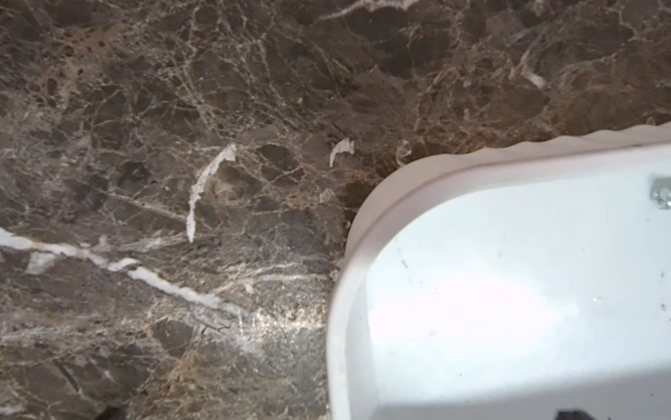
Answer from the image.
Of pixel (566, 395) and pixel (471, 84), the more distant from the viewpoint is pixel (566, 395).
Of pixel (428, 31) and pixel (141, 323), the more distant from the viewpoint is pixel (141, 323).
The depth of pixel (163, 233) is 0.184 m.
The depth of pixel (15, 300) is 0.189 m.
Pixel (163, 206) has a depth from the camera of 0.181 m.
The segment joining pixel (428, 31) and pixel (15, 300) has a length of 0.193 m.
